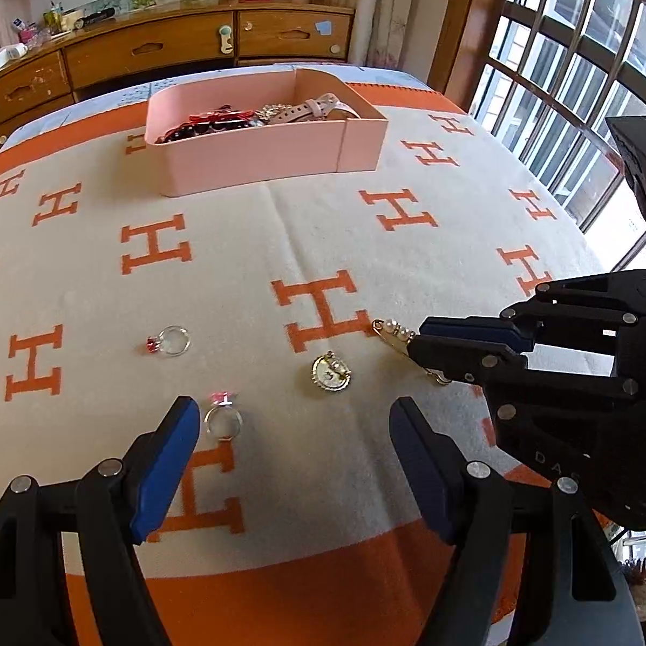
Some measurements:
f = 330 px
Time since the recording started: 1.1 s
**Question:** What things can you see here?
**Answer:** I can see two rings, a round gold piece, a pin with pearl-like beads, an open container of accessories, a patterned cloth, wooden drawers, a window and black gripper parts.

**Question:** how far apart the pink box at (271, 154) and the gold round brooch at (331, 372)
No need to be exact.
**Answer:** They're about 16 cm apart.

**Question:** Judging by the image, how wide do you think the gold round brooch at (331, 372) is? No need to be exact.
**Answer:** Close to 2 cm.

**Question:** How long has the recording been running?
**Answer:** 1.1 s

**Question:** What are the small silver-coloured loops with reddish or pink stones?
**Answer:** Rings

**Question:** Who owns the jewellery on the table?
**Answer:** I can't tell who owns it from the photo.

